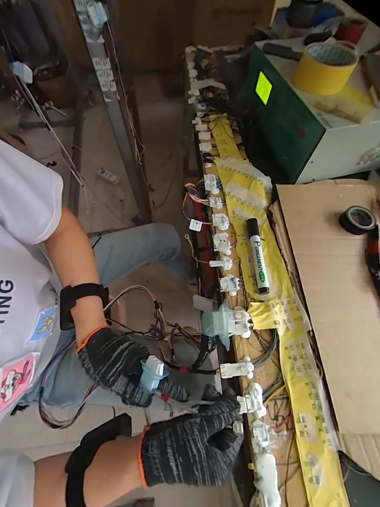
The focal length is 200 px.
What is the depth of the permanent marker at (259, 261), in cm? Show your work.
Edge pixels: (250, 218), (264, 295)
Physical size across the view: about 13.0 cm
Size in pixels = sqrt((264 - 250)^2 + (295 - 218)^2) = 78 px
Depth = focal length * physical size / size in pixels = 200 * 13.0 / 78 = 33.3 cm
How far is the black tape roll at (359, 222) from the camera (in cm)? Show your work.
Edge pixels: (338, 220), (376, 220)
Physical size across the view: about 6.8 cm
Size in pixels = 376 - 338 = 38 px
Depth = focal length * physical size / size in pixels = 200 * 6.8 / 38 = 35.8 cm
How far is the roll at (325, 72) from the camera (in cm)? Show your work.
Edge pixels: (296, 67), (355, 67)
Physical size across the view: about 10.7 cm
Size in pixels = 355 - 296 = 59 px
Depth = focal length * physical size / size in pixels = 200 * 10.7 / 59 = 36.3 cm
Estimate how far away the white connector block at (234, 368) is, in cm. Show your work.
Edge pixels: (219, 367), (254, 367)
Physical size across the view: about 4.6 cm
Size in pixels = 254 - 219 = 35 px
Depth = focal length * physical size / size in pixels = 200 * 4.6 / 35 = 26.3 cm
